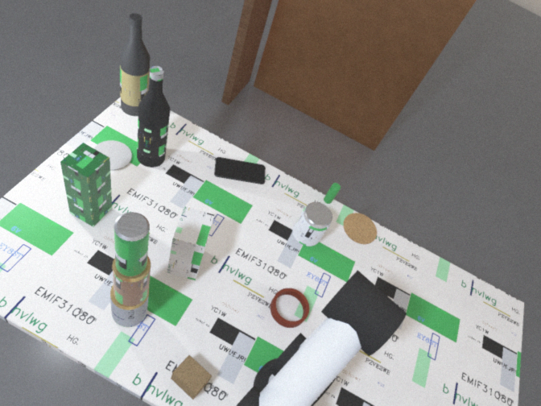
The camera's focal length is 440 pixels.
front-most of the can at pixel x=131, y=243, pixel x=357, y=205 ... the can at pixel x=131, y=243
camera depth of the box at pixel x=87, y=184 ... 93 centimetres
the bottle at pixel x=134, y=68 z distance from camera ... 115 centimetres
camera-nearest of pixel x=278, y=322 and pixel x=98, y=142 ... pixel x=278, y=322
